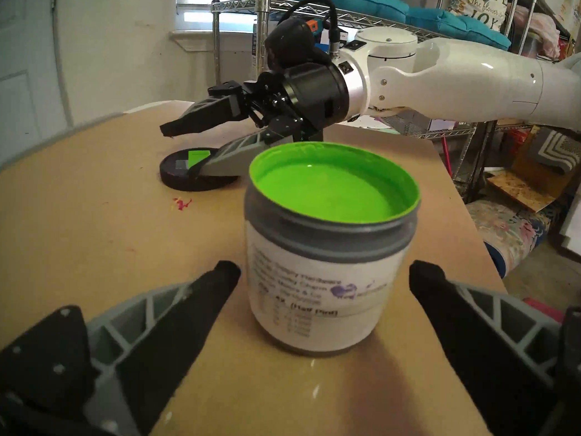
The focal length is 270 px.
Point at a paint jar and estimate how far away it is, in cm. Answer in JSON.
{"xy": [313, 261], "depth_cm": 8.9}
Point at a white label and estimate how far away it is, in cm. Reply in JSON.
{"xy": [315, 304], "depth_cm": 10.0}
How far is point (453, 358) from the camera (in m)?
0.082
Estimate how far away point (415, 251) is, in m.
0.194
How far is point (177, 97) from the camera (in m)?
0.959
